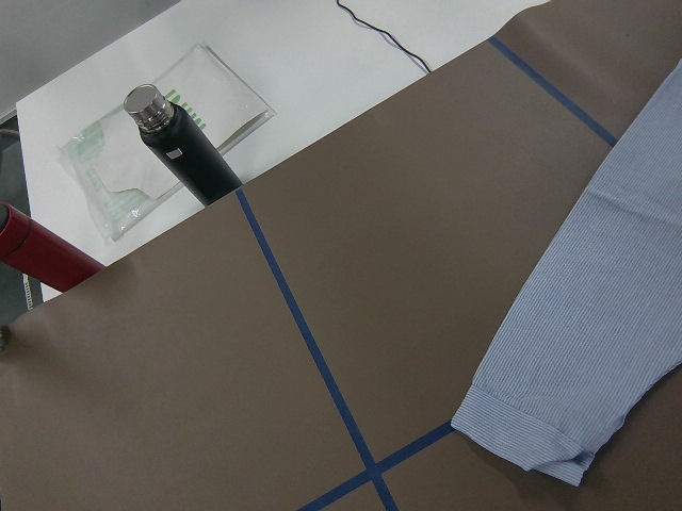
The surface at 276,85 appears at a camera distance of 36 inches.
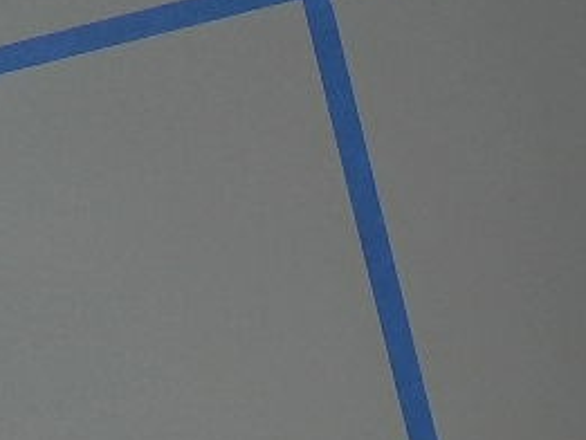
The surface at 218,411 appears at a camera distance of 15 inches.
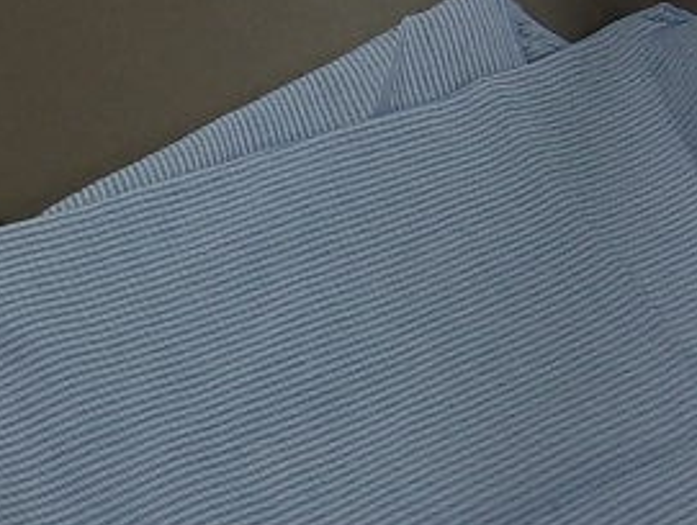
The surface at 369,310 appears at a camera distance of 14 inches.
